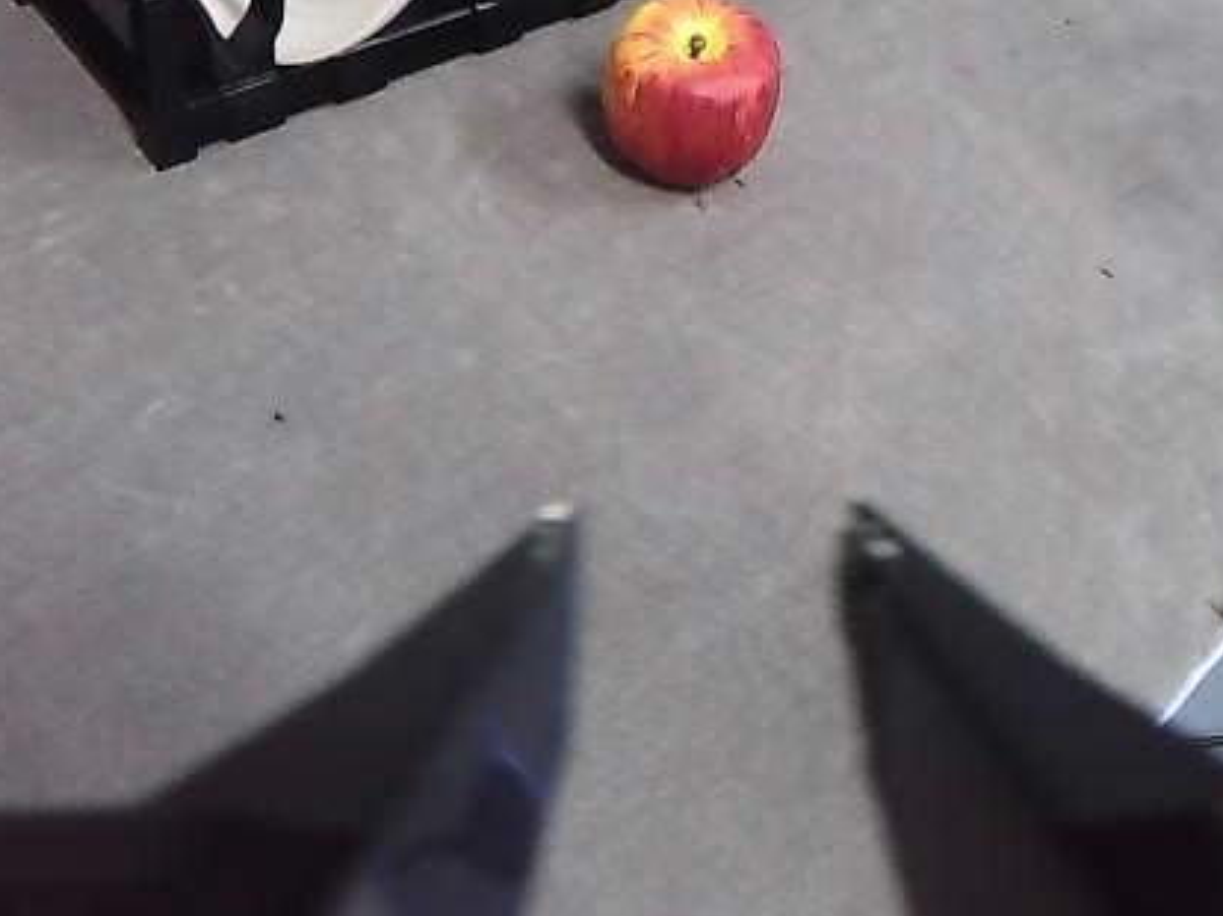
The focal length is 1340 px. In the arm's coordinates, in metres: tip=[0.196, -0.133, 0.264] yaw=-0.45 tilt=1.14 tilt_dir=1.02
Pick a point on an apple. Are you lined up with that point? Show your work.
Apple: pixel (695, 63)
Going straight down, the gripper lands: below the image
Offset right in the image ≈ 0.036 m
Offset up in the image ≈ 0.344 m
Image right, in the arm's axes = (cos(yaw), sin(yaw)) = (cos(-0.45), sin(-0.45)) = (0.900, -0.435)
Image up, in the arm's axes = (-sin(yaw), cos(yaw)) = (0.435, 0.900)
Move = offset right · image right + offset up · image up = 0.036 · (0.900, -0.435) + 0.344 · (0.435, 0.900) = (0.182, 0.294) m
New position = tip + move = (0.196, -0.133) + (0.182, 0.294) = (0.378, 0.161) m
Length of the move = √(0.182² + 0.294²) = 0.346 m
Lined up (within 0.02 m)? 0.346 ≥ 0.02, so no
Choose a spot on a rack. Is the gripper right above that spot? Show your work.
Rack: pixel (190, 84)
Going straight down, the gripper lands: below the image
Offset right in the image ≈ -0.145 m
Offset up in the image ≈ 0.320 m
Image right, in the arm's axes = (cos(yaw), sin(yaw)) = (cos(-0.45), sin(-0.45)) = (0.900, -0.435)
Image up, in the arm's axes = (-sin(yaw), cos(yaw)) = (0.435, 0.900)
Move = offset right · image right + offset up · image up = -0.145 · (0.900, -0.435) + 0.320 · (0.435, 0.900) = (0.009, 0.351) m
New position = tip + move = (0.196, -0.133) + (0.009, 0.351) = (0.205, 0.218) m
Length of the move = √(0.009² + 0.351²) = 0.351 m
Lined up (within 0.02 m)? 0.351 ≥ 0.02, so no
